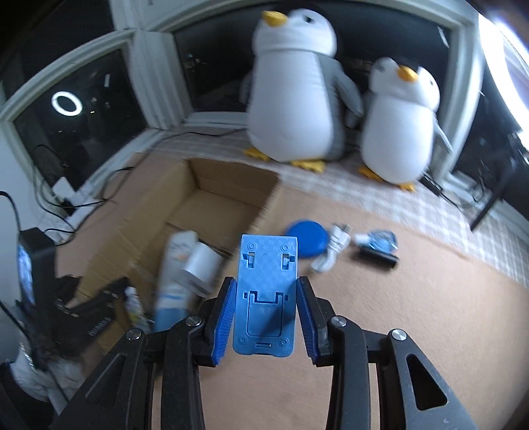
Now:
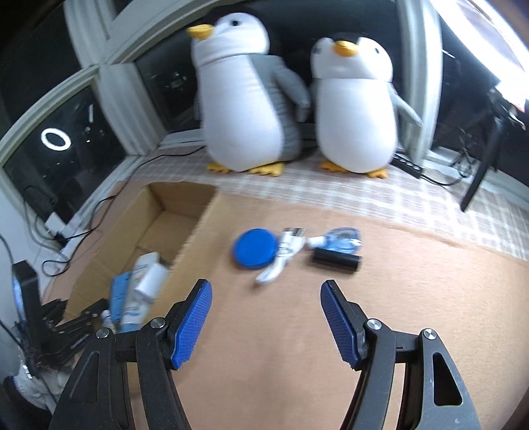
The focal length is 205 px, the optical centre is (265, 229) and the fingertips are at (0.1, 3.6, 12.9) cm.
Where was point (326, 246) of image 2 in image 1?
[370, 245]
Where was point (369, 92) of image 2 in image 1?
[417, 116]
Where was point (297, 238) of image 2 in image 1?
[345, 235]
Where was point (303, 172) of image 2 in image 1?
[343, 173]
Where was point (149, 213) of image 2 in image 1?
[184, 189]
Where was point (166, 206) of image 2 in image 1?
[202, 185]
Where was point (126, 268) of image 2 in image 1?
[154, 246]
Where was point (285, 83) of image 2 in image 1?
[344, 89]
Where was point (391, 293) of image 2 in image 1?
[418, 291]
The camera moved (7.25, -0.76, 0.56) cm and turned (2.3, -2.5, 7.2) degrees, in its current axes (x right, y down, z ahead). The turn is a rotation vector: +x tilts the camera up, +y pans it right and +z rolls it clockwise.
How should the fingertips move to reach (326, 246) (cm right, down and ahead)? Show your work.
Match in image 1: (370, 245)
Lens distortion: too large to triangulate
Estimated depth ~ 21.1 cm
Right of the camera = (x - centre x) * depth / focal length = (326 - 265) * 21.1 / 205 = 6.3 cm
Down from the camera = (y - centre y) * depth / focal length = (246 - 229) * 21.1 / 205 = 1.7 cm
Offset = (right, down, depth) - fingertips = (6.3, 1.7, 21.1) - (0.1, 3.6, 12.9) = (6.2, -1.9, 8.2) cm
Between the fingers? no
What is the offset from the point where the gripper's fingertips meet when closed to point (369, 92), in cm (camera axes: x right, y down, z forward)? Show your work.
Match in image 1: (417, 116)
Lens distortion: too large to triangulate
Estimated depth ~ 18.2 cm
Right of the camera ~ 12.6 cm
Down from the camera ~ -16.6 cm
Offset = (right, down, depth) - fingertips = (12.6, -16.6, 18.2) - (0.1, 3.6, 12.9) = (12.5, -20.2, 5.3) cm
Between the fingers? no
